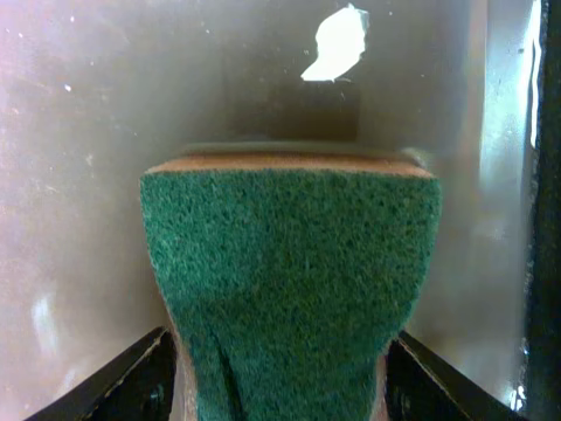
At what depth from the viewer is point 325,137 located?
0.091 metres

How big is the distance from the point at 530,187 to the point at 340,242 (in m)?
0.055

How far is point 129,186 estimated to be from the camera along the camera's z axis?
3.71 inches

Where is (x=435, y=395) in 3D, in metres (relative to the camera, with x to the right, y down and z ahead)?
(0.027, 0.032, 0.066)

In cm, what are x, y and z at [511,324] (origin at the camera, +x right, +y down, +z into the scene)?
(6.0, 3.0, 9.9)

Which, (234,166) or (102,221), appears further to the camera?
(102,221)

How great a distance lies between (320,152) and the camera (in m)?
0.091

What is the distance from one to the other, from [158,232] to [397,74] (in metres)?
0.063

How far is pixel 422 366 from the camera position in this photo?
72 millimetres

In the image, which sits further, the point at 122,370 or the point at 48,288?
the point at 48,288

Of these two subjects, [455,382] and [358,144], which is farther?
[358,144]

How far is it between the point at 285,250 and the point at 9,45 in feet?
0.267

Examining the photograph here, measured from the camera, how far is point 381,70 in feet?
0.285

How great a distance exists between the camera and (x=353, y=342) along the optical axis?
7.4cm

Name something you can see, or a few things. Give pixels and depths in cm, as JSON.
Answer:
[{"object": "sponge", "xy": [292, 257], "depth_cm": 6.9}]

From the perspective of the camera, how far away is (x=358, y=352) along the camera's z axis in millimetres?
75

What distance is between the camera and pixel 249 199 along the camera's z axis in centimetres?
6.7

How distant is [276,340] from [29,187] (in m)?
0.073
